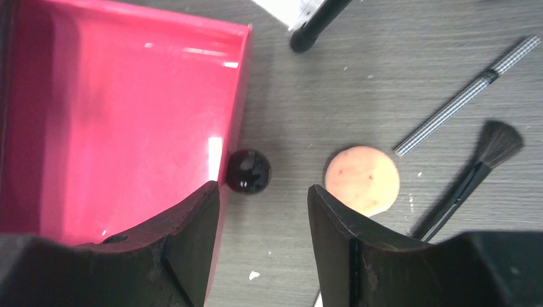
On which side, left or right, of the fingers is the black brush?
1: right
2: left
1
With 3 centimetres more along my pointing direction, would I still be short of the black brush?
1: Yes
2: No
1
